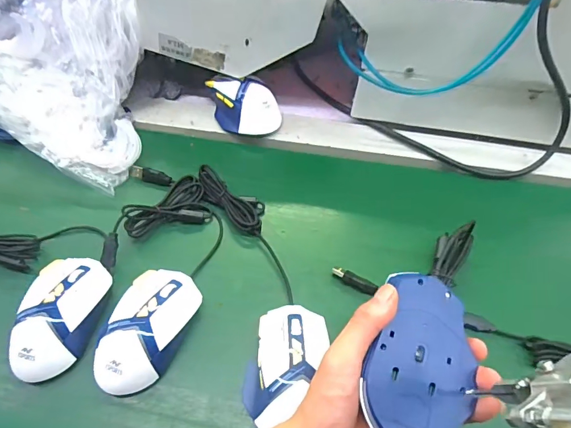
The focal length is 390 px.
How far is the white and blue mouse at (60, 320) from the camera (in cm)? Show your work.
Edge pixels: (85, 258), (28, 384)
Physical size ≈ 13.0 cm
Size in pixels = sqrt((85 - 28)^2 + (384 - 258)^2) = 138 px
Distance from the camera = focal length * physical size / size in pixels = 390 * 13.0 / 138 = 36.7 cm
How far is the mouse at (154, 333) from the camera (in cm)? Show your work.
Edge pixels: (176, 270), (112, 395)
Physical size ≈ 13.0 cm
Size in pixels = sqrt((176 - 112)^2 + (395 - 270)^2) = 140 px
Distance from the camera = focal length * physical size / size in pixels = 390 * 13.0 / 140 = 36.2 cm
